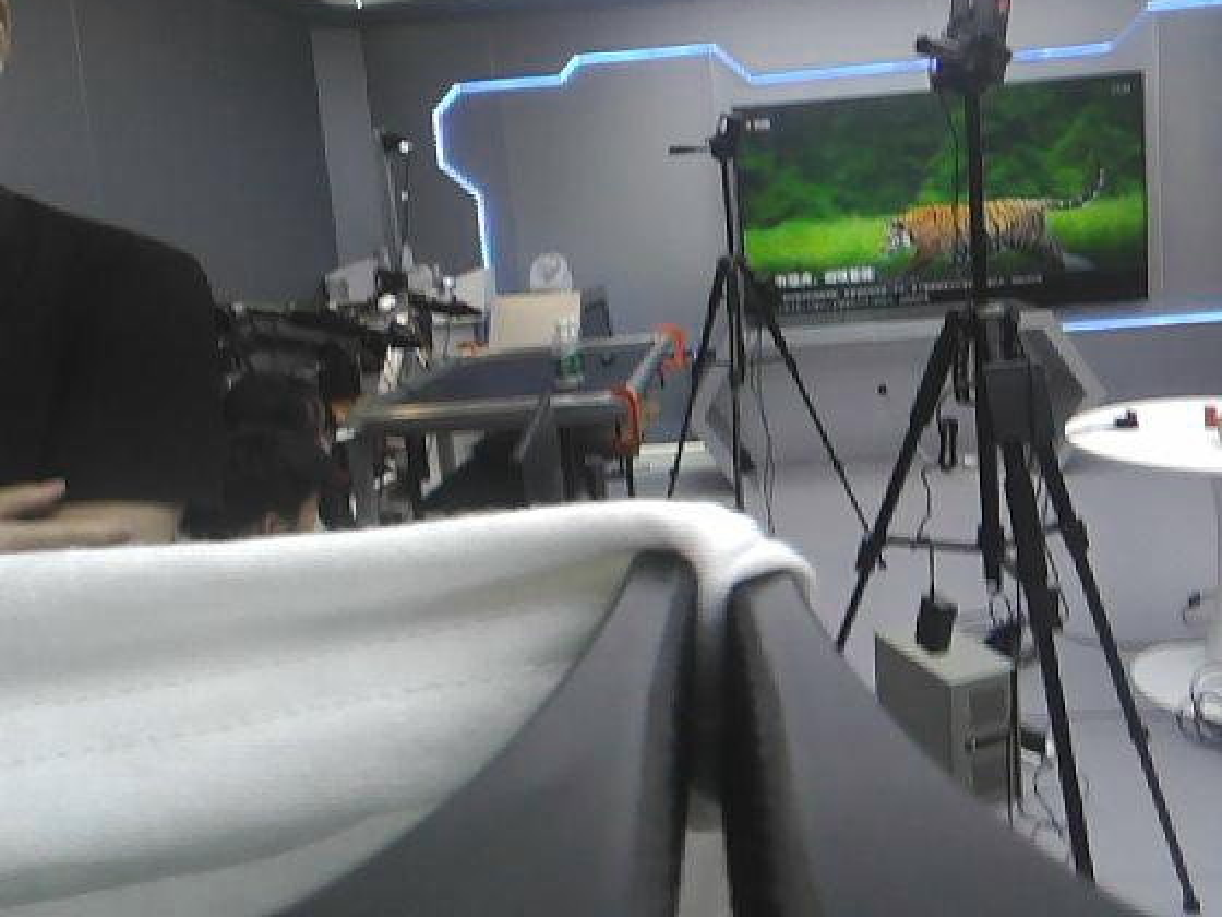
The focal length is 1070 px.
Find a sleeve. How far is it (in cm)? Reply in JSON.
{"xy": [138, 420], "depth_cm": 86.9}
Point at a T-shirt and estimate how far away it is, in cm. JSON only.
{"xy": [110, 343], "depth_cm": 88.1}
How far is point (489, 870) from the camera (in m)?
0.06
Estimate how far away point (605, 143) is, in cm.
540.7
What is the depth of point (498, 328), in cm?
486.2
